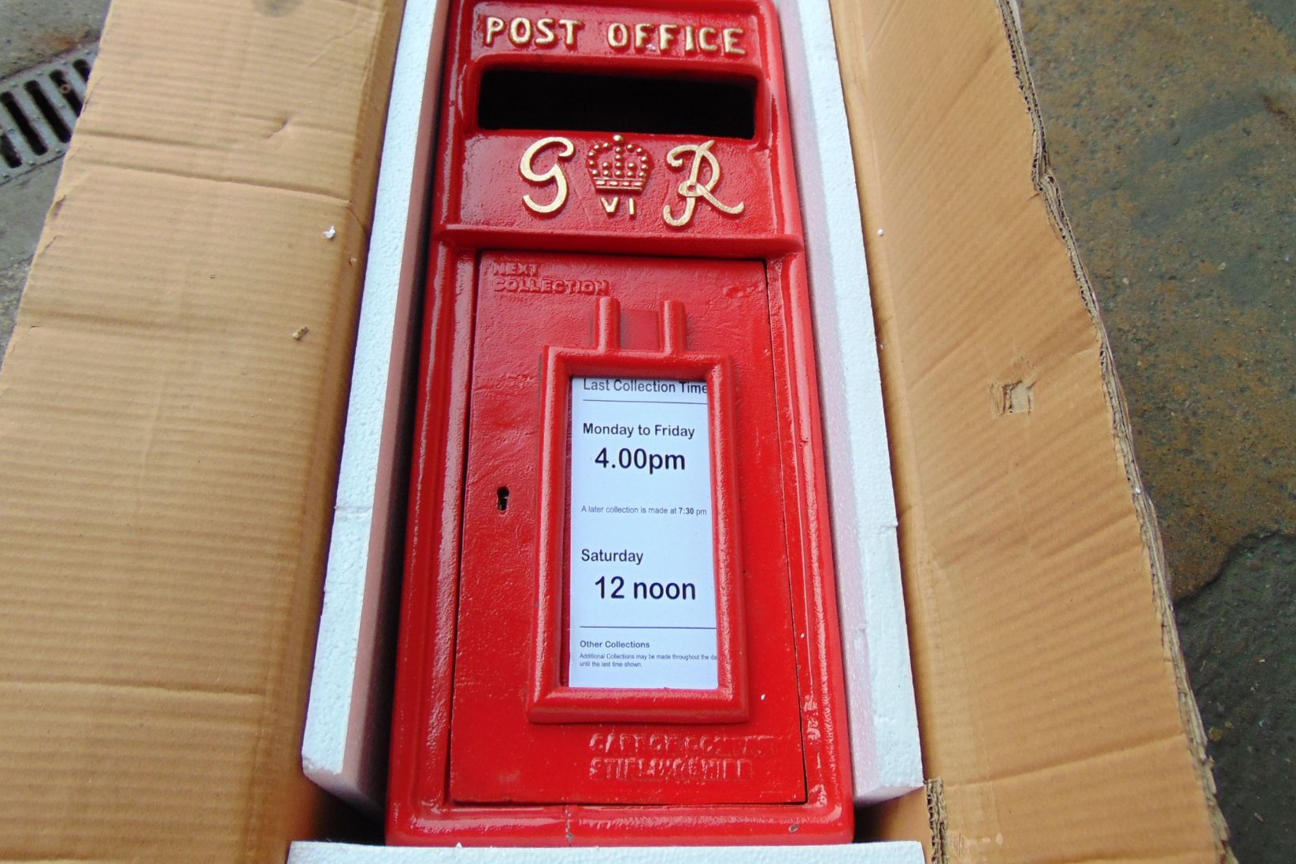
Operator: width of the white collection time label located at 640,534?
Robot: Probably around 7.9 centimeters.
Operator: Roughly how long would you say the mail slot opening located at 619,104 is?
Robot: Around 20.6 centimeters long.
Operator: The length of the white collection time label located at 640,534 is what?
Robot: Looks like 17.5 centimeters.
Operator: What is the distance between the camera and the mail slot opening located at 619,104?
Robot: Maybe 83.8 centimeters.
